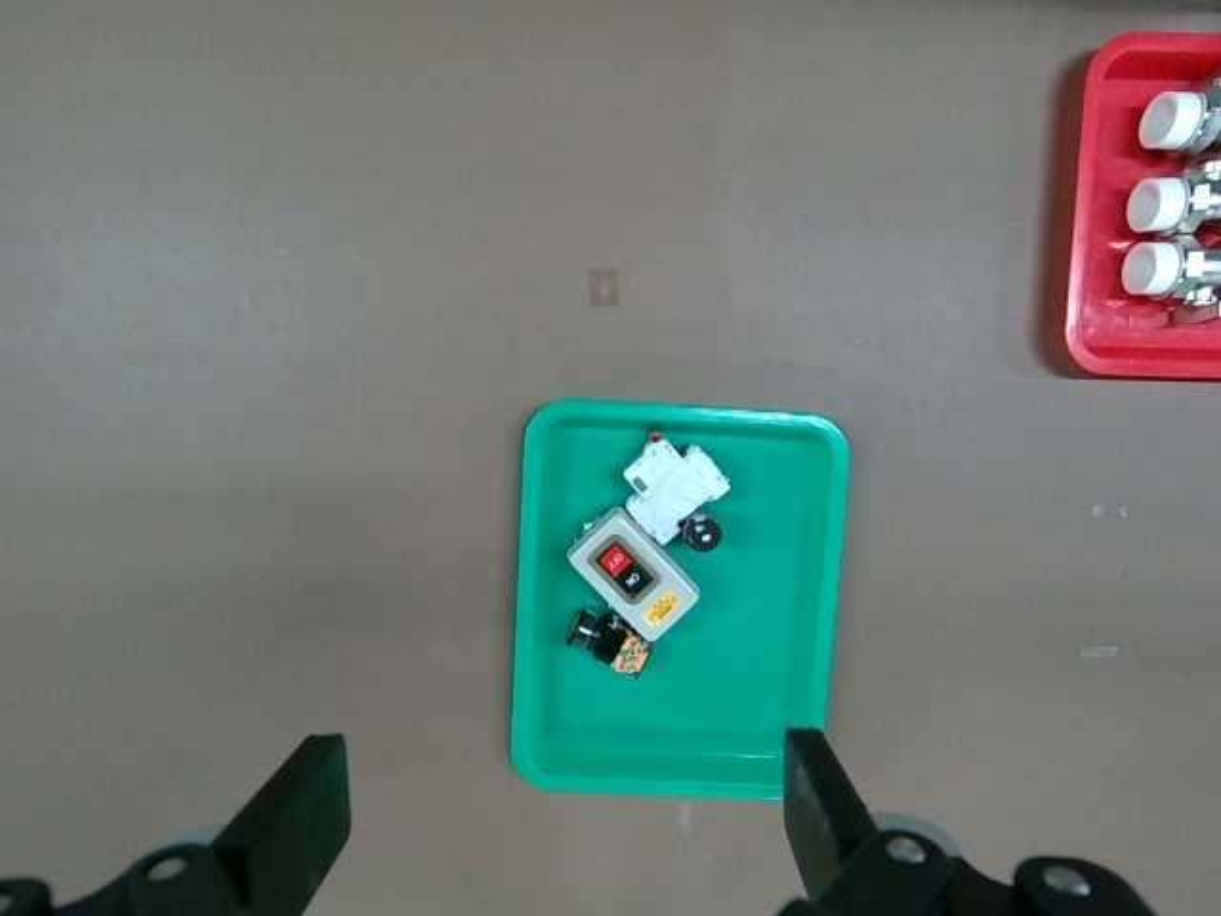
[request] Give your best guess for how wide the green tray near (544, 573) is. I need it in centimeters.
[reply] 26.4 cm.
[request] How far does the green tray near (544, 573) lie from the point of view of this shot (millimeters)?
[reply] 614 mm.
